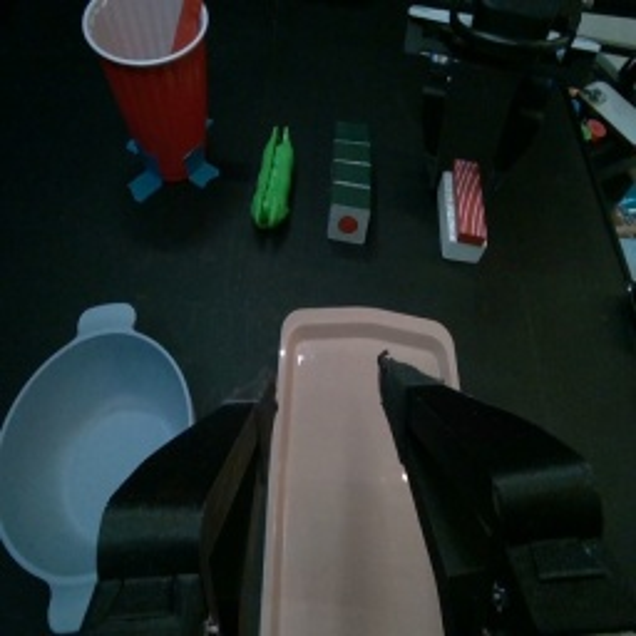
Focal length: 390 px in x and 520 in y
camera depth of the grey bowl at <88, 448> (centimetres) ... 28.2
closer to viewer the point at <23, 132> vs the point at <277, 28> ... point at <23, 132>
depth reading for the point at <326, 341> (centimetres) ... 33.6
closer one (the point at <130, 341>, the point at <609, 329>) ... point at <130, 341>
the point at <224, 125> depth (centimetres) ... 43.0
